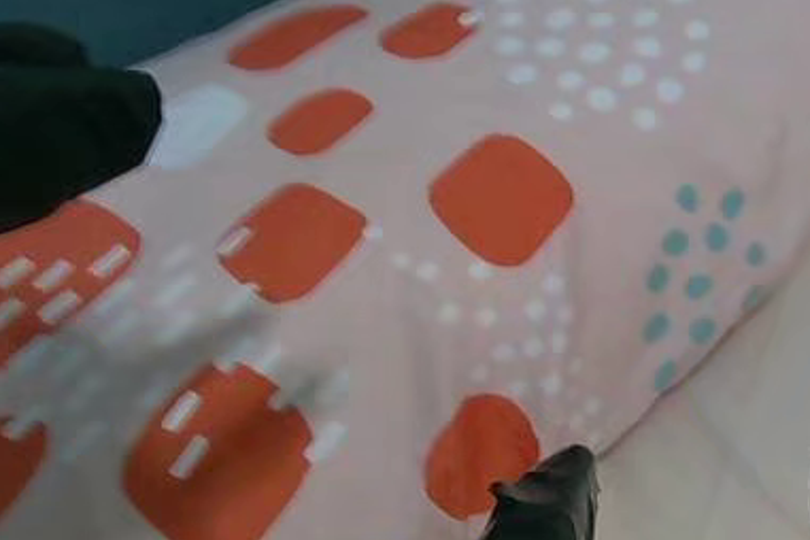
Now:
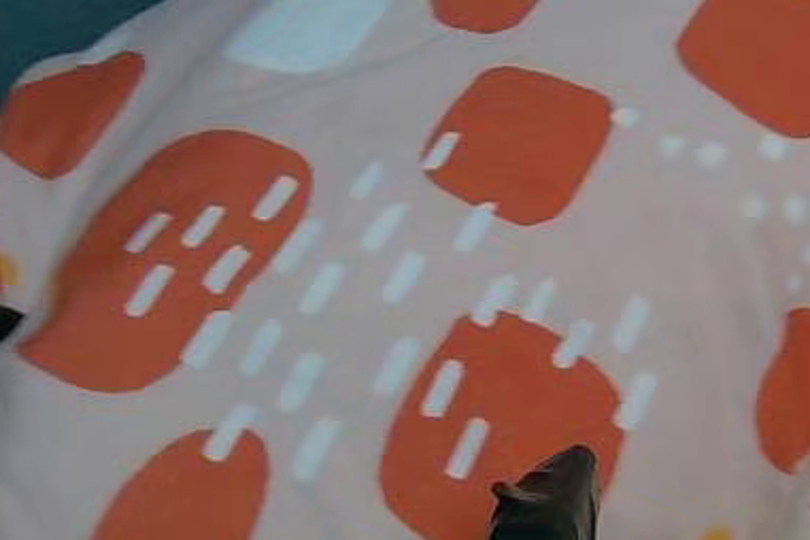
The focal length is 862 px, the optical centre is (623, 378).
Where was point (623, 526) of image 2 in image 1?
[301, 531]
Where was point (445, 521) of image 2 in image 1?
[160, 507]
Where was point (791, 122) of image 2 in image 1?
[500, 253]
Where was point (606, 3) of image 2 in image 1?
[389, 147]
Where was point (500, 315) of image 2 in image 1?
[237, 365]
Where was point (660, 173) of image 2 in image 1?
[385, 280]
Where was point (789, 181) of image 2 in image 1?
[489, 298]
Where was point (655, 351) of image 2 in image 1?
[350, 409]
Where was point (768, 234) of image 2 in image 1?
[463, 335]
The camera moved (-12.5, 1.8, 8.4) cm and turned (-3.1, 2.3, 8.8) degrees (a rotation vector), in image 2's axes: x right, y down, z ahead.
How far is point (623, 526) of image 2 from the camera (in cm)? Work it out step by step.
Same point in image 1: (301, 531)
Lens distortion: small
Without the rotation = (301, 531) rotated by (3.1, -2.3, -8.8) degrees = (288, 536)
Disparity in x = 288 - 623 = -335 px
Pixels from centre = 288 - 623 = -335 px
Depth = (focal length * move right - pixels from centre * move ahead) / disparity = (862 * (-12.5) - (-335) * 8.4) / (-335) = (-10775 - (-2814)) / (-335) = -7961 / (-335) = 23.8 cm
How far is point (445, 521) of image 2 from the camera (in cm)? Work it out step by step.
Same point in image 1: (160, 507)
Lens distortion: small
Without the rotation = (160, 507) rotated by (3.1, -2.3, -8.8) degrees = (141, 535)
Disparity in x = 141 - 445 = -304 px
Pixels from centre = 141 - 623 = -482 px
Depth = (focal length * move right - pixels from centre * move ahead) / disparity = (862 * (-12.5) - (-482) * 8.4) / (-304) = (-10775 - (-4048.8)) / (-304) = -6726.2 / (-304) = 22.1 cm
